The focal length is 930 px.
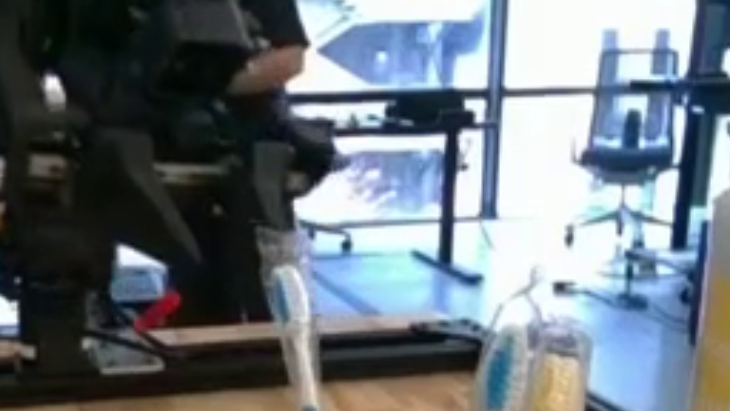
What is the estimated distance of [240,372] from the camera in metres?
0.731

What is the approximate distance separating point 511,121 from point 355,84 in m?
0.862

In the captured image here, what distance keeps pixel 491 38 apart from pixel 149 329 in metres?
4.458

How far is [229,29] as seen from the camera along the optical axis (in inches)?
19.11

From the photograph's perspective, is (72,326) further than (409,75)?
No

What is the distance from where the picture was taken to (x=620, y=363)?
10.404 feet

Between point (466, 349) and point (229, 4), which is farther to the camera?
point (466, 349)

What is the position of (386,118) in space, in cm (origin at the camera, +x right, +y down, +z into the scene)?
(8.2, -41.2, 466.3)

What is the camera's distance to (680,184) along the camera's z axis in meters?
4.509

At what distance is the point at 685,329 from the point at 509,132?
182.1cm

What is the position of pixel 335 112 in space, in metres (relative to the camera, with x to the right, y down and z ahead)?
(-0.164, -0.452, 4.719)

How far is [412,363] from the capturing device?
0.783 meters

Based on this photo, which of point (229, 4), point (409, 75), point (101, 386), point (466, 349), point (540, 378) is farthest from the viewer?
point (409, 75)

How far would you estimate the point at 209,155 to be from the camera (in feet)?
1.670

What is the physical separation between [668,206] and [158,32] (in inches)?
174.34

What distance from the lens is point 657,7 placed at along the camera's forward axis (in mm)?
5272

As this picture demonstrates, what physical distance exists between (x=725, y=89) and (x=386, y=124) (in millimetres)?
1434

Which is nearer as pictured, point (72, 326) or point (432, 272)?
point (72, 326)

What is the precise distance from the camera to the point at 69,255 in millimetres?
669

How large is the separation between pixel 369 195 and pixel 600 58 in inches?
54.07

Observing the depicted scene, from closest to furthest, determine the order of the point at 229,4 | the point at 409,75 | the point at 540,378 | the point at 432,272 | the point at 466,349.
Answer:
1. the point at 540,378
2. the point at 229,4
3. the point at 466,349
4. the point at 432,272
5. the point at 409,75

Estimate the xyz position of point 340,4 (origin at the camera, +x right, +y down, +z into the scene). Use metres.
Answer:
(-0.143, -0.993, 4.832)

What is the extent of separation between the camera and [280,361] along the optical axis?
0.747 m
